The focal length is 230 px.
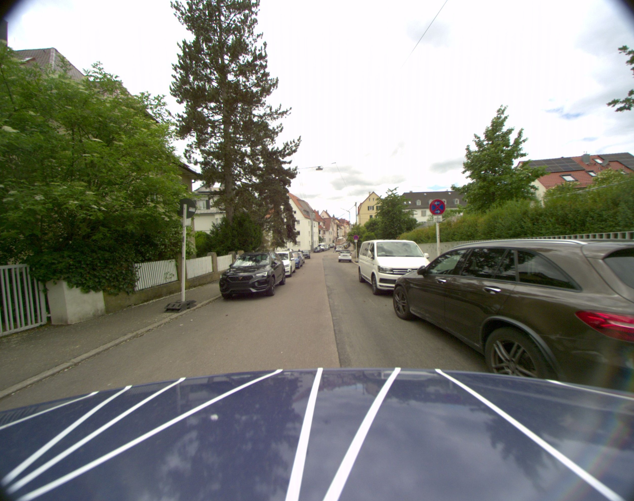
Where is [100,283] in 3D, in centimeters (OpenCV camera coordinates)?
(-547, 85, 588)

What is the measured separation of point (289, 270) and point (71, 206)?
983cm

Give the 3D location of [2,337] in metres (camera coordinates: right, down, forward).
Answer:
(-6.00, 1.66, 4.46)

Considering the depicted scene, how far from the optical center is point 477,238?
28.8 feet

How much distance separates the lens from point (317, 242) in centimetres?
7457

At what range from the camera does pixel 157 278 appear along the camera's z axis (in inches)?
319

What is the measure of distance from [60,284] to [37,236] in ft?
3.81

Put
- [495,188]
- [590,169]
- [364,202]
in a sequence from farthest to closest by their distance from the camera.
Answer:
1. [364,202]
2. [590,169]
3. [495,188]

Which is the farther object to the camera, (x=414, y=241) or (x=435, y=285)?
(x=414, y=241)

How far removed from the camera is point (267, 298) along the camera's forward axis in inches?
316

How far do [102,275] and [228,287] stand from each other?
3.06 meters

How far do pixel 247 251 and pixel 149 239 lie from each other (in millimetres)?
11154

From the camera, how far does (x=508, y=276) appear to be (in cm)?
240

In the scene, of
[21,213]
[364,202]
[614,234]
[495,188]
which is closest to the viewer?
[21,213]

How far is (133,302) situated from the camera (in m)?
6.91

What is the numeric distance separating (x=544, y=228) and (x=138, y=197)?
35.3ft

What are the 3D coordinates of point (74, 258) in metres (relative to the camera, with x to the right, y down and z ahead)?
(-5.70, 0.19, 5.51)

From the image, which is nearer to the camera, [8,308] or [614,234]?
[614,234]

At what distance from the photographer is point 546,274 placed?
210 centimetres

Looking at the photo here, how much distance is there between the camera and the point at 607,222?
182 inches

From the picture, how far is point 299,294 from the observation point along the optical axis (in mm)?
8894

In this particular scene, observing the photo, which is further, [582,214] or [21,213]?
[582,214]

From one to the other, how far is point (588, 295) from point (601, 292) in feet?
0.23
